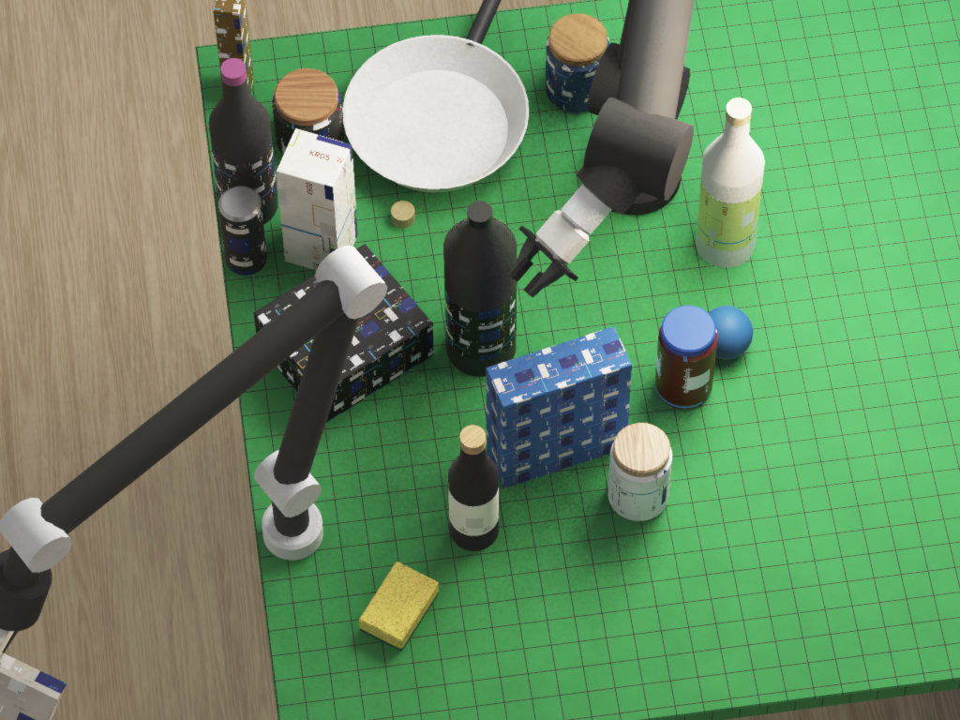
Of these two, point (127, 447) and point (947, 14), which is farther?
point (947, 14)

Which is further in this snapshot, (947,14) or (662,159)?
(947,14)

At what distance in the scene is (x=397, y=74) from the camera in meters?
4.634

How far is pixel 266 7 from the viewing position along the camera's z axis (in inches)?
229.12

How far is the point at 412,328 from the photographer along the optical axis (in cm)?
435.9

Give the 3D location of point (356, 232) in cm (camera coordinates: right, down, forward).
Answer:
(-15.7, -16.3, 450.8)

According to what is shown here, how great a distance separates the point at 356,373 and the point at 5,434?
122.8 cm

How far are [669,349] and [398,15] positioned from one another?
65.59 inches

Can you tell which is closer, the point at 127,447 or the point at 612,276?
the point at 127,447

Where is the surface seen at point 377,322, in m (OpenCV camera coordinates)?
(-0.126, -0.046, 4.363)

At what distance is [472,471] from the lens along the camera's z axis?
4.145 m

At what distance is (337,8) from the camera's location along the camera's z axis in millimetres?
5817

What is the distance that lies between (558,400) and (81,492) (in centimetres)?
63.9

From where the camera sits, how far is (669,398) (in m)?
4.370

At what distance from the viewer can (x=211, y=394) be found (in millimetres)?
3871

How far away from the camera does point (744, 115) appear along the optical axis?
13.933 feet

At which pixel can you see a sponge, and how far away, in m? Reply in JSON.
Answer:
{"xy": [398, 606], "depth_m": 4.220}

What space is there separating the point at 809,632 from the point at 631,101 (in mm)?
676
